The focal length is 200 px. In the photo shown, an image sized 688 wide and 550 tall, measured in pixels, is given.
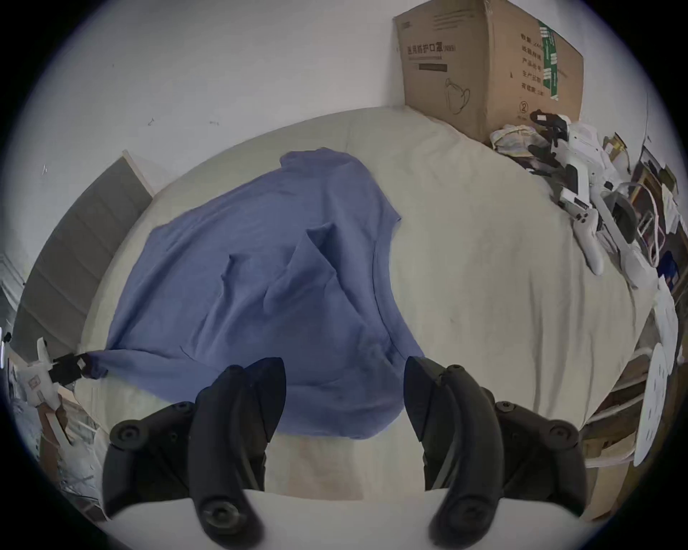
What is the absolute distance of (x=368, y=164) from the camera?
35.9 centimetres

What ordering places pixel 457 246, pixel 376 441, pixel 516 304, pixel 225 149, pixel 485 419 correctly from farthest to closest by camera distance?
1. pixel 225 149
2. pixel 457 246
3. pixel 516 304
4. pixel 376 441
5. pixel 485 419

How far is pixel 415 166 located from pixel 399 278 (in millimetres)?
256

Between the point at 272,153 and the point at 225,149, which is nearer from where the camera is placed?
the point at 272,153

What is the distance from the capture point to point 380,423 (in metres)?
0.136

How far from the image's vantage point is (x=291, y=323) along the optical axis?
20.5 centimetres

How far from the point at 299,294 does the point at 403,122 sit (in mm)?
628

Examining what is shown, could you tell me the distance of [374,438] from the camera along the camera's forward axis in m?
0.128

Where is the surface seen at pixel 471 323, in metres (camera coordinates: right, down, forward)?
(0.121, 0.046, 0.166)

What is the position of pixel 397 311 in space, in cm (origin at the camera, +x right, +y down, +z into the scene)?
(5.0, 3.4, 18.4)

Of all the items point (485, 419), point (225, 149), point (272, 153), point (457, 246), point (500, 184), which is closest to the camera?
point (485, 419)

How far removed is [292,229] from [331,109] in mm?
847

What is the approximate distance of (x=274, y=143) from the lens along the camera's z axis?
0.588m

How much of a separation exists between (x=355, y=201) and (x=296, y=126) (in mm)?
687

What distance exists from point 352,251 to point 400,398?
15.8cm

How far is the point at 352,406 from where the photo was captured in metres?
0.156

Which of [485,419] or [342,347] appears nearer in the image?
[485,419]

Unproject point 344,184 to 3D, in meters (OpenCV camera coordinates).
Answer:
(0.001, -0.149, 0.312)

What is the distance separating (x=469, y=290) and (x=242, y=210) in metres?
0.393

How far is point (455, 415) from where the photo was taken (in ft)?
0.180

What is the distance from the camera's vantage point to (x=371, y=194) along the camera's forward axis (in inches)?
11.39

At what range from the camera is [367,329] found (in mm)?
190
